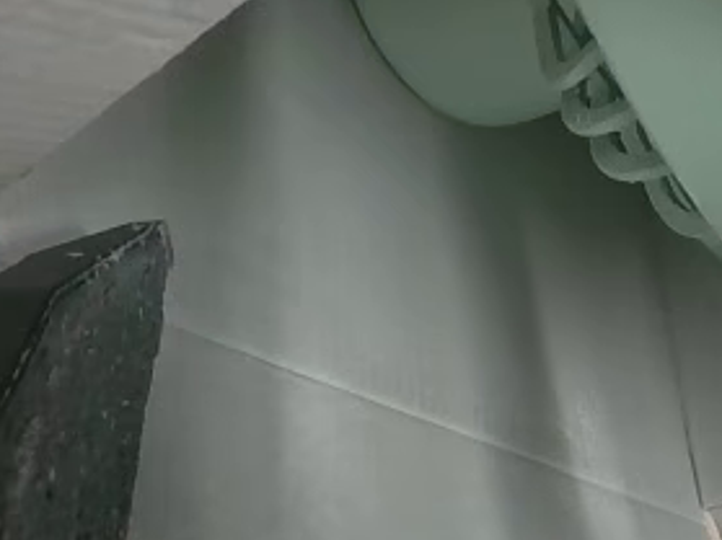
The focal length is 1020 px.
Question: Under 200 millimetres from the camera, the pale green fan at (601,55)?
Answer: yes

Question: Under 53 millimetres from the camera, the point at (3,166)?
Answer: no

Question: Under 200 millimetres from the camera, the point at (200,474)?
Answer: yes

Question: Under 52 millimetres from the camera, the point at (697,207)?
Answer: no

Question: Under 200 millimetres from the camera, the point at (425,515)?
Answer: yes

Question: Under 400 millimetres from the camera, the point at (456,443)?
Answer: yes

